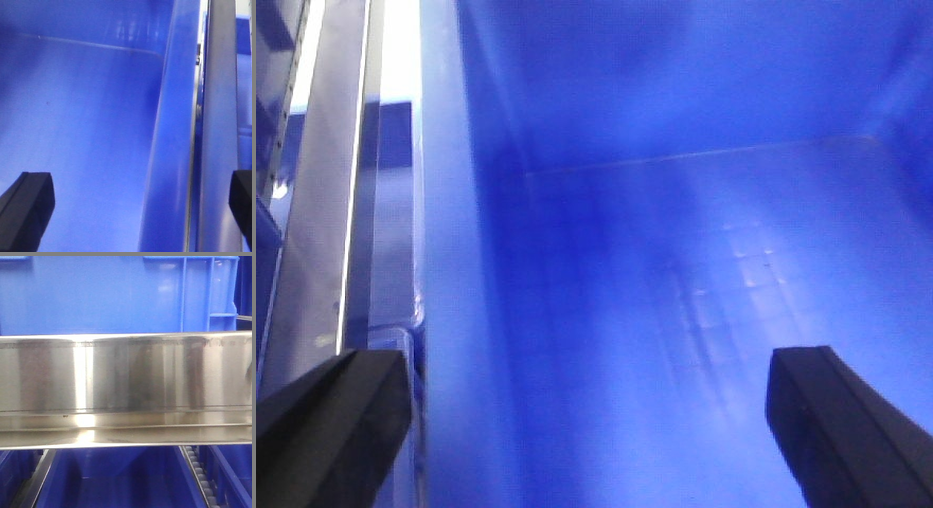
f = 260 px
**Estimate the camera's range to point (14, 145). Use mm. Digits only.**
293

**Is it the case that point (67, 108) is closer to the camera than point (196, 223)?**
no

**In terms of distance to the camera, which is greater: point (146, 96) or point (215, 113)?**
point (146, 96)

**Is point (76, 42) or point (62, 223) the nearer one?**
point (62, 223)

